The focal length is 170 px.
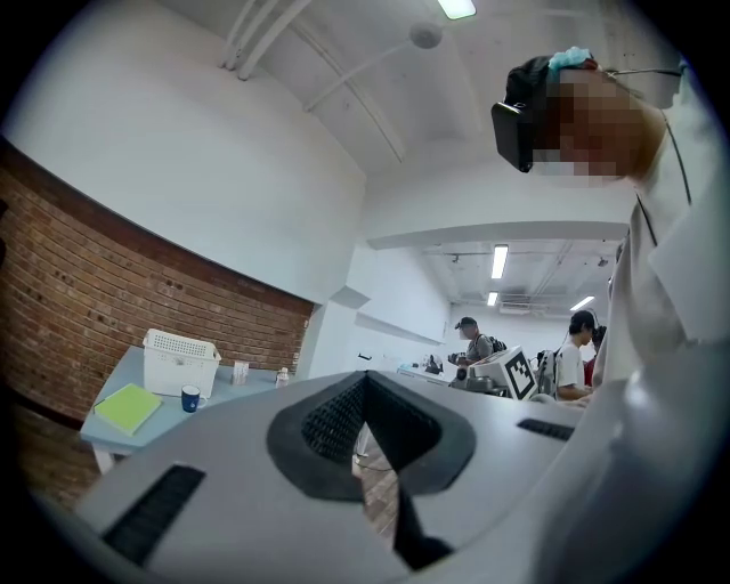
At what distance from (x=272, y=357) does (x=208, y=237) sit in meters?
0.989

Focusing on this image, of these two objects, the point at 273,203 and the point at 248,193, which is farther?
the point at 273,203

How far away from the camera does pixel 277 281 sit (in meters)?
1.160

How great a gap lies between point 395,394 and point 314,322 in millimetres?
1510

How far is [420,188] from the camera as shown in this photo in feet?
4.736

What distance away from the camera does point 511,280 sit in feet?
11.519

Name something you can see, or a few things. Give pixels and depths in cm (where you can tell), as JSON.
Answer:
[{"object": "blue cup", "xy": [191, 399]}, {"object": "table", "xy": [224, 395], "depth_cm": 63.6}, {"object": "white basket", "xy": [181, 362]}]

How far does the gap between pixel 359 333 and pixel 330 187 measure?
1.722 metres

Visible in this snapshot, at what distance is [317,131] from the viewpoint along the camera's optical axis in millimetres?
1314

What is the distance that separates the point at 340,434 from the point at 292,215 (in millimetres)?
1427

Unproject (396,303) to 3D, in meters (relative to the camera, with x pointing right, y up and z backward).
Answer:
(0.479, -0.231, -2.543)

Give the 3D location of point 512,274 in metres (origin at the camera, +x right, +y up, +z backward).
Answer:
(3.440, 0.330, -3.280)

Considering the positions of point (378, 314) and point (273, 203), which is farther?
point (378, 314)

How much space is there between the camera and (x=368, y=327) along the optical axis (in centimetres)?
235.3

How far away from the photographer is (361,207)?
186.5cm

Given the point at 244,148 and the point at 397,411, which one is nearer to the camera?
the point at 397,411

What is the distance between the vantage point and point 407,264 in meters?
2.852

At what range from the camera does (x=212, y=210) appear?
780mm
